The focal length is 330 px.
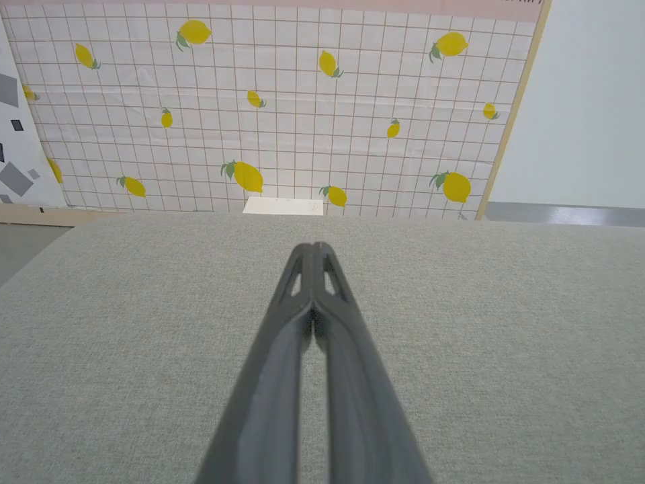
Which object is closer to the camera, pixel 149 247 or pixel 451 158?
pixel 149 247

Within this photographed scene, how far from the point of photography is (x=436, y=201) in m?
0.967

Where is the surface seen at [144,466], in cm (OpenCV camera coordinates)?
(-10.1, 12.8, 18.0)

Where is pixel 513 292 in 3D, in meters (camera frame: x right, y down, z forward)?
(0.178, 0.047, 0.321)

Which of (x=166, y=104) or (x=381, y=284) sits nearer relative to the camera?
(x=381, y=284)

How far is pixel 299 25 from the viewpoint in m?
0.720

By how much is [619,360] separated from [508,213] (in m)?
1.041

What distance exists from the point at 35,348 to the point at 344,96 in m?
0.773

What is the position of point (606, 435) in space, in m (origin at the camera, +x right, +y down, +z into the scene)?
(0.177, 0.121, 0.211)

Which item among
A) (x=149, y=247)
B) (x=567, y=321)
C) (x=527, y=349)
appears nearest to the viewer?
(x=527, y=349)

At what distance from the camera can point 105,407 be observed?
0.677 ft

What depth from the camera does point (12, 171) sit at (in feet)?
2.934

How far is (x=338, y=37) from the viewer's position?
737mm

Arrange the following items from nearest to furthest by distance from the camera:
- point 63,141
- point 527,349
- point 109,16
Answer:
point 527,349 → point 109,16 → point 63,141

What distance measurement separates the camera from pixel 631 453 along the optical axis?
0.668 feet

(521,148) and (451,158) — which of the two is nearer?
(451,158)

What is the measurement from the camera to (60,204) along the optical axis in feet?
3.156

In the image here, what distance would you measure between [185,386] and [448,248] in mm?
300

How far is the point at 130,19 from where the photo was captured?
27.33 inches

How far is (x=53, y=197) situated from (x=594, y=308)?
1.273m

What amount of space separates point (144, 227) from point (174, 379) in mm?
250

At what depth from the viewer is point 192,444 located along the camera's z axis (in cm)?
19.1

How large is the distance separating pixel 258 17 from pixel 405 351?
769mm
